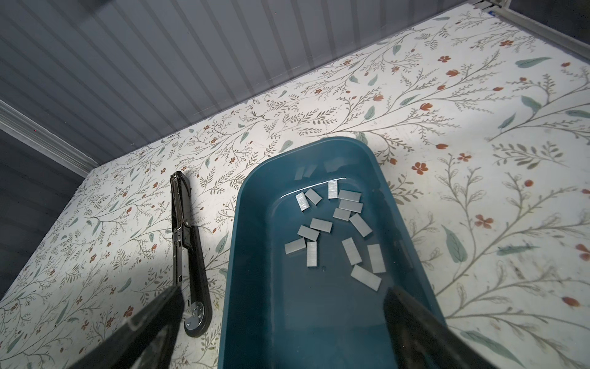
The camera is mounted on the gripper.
Hit the stapler at (185,243) sideways toward the nearest side edge of the frame. Which way is that, left or right?
=> Left
From the camera's view, which side of the gripper is the staples at (323,226) not on, right or left?
=> Left
If paper is unrolled rightward across the image from beyond both, which of the stapler at (185,243) or the staples at (323,226) vanishes under it first?
=> The stapler
